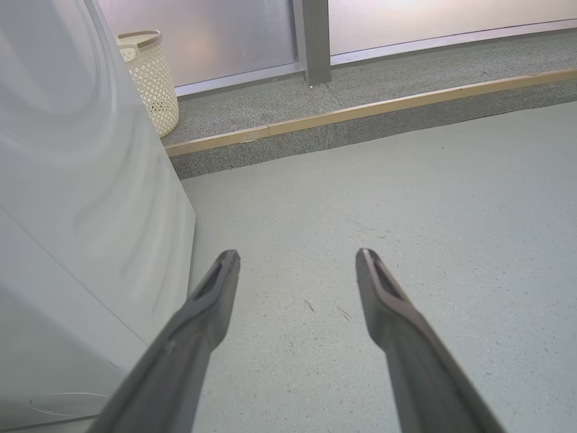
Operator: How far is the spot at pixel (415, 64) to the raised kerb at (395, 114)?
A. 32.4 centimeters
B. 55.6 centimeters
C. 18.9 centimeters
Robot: A. 32.4 centimeters
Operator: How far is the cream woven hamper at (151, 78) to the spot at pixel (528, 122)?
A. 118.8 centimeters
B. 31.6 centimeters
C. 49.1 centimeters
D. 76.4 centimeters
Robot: A. 118.8 centimeters
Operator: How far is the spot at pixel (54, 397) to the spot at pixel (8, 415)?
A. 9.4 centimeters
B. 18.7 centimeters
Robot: A. 9.4 centimeters
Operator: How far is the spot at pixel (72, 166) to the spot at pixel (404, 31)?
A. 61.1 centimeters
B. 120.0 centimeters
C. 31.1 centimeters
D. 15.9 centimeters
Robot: B. 120.0 centimeters
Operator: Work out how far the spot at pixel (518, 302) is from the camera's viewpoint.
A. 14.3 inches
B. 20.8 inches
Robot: B. 20.8 inches
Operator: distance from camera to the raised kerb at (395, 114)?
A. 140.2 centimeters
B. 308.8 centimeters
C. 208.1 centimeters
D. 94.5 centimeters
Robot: D. 94.5 centimeters
